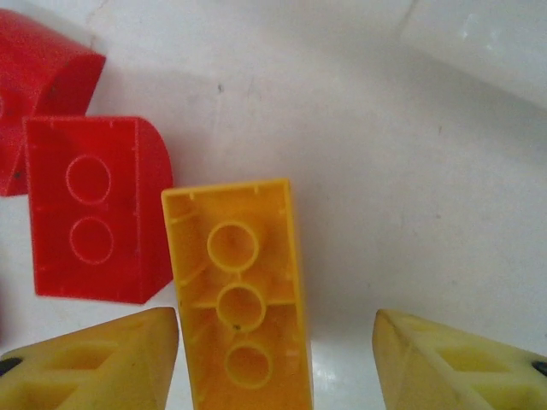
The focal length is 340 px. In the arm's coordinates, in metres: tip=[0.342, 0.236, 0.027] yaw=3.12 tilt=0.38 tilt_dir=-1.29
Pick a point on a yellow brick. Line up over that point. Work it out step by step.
Yellow brick: at (239, 332)
Going straight down, the gripper lands at: (276, 325)
Offset right in the image ≈ -0.009 m
Offset up in the image ≈ 0.001 m
Image right, in the arm's axes = (cos(yaw), sin(yaw)) = (cos(3.12), sin(3.12)) = (-1.000, 0.022)
Image up, in the arm's axes = (-sin(yaw), cos(yaw)) = (-0.022, -1.000)
Move = offset right × image right + offset up × image up = -0.009 × (-1.000, 0.022) + 0.001 × (-0.022, -1.000) = (0.009, -0.001) m
Target = tip + move = (0.342, 0.236) + (0.009, -0.001) = (0.351, 0.235) m
Distance to move = √(0.009² + (-0.001)²) = 0.009 m
Lined up already (within 0.02 m)? 0.009 < 0.02, so yes
